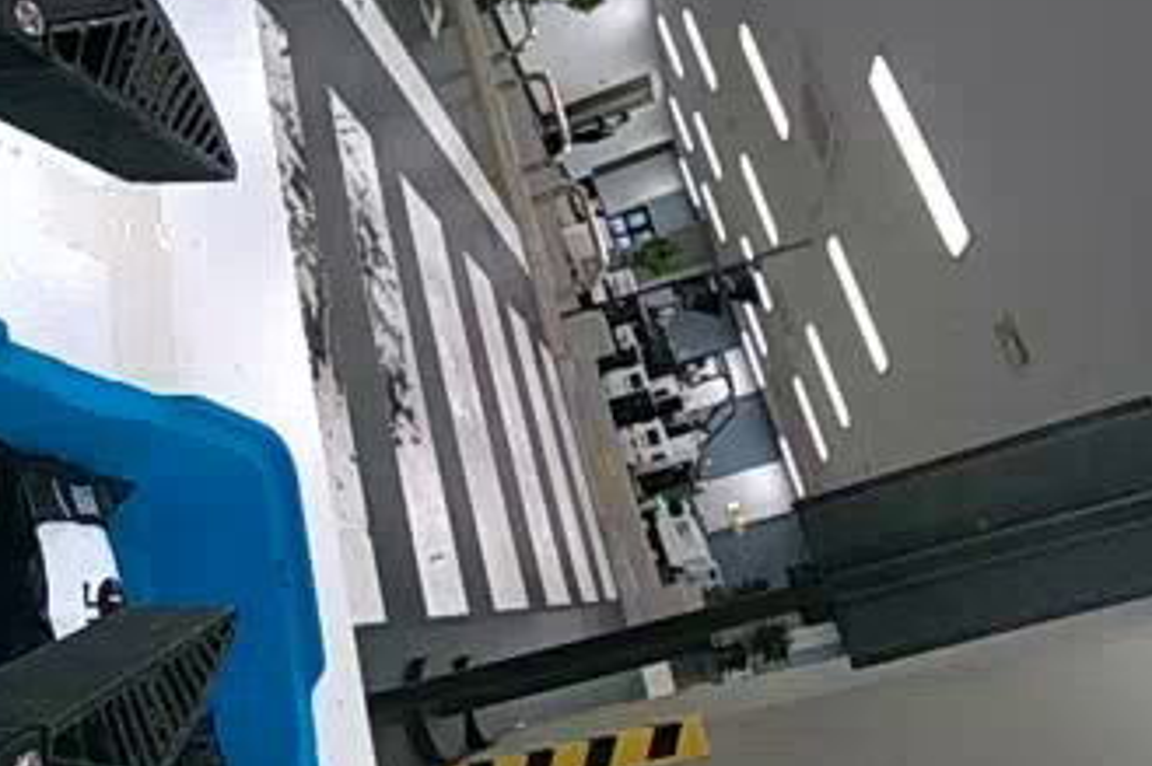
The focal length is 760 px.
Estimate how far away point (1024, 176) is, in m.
3.42
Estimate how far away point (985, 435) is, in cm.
467.6
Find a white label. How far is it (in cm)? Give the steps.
Position in the image: (82, 568)
Opposite edges: (48, 581), (117, 572)
Size in the image = sqrt((117 - 48)**2 + (581 - 572)**2) = 70 px
Real size ~ 2.5 cm
Distance = focal length * real size / size in the image = 760 * 2.5 / 70 = 27.1 cm
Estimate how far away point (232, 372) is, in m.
0.50
